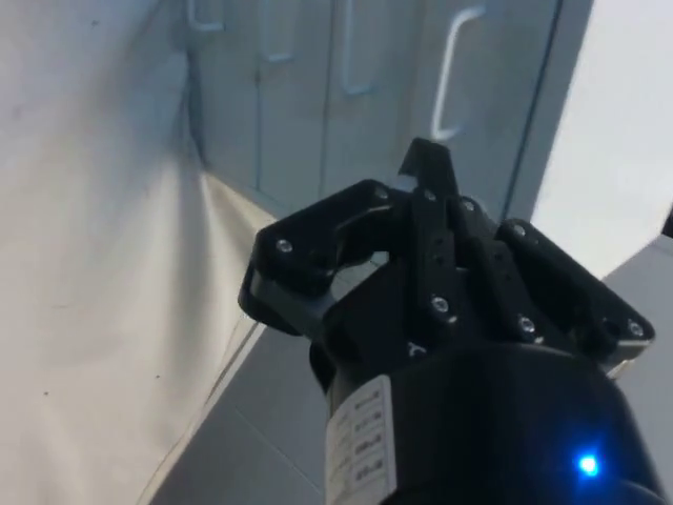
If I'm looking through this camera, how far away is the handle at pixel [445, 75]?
351 mm
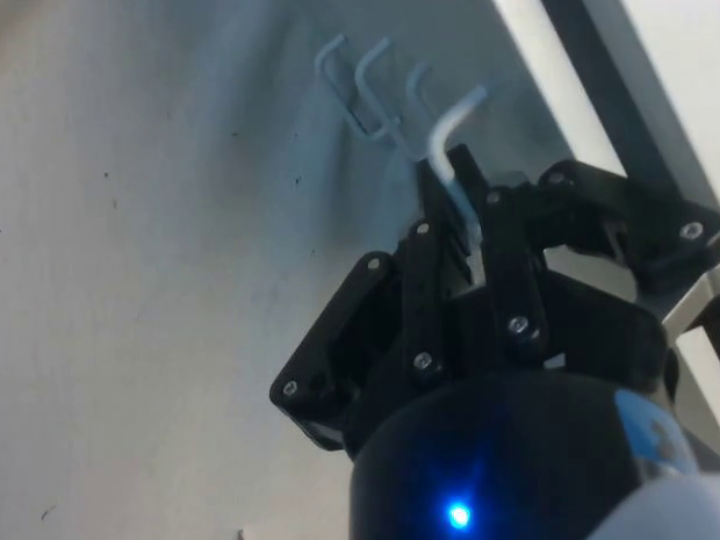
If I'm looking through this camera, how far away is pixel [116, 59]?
459 mm
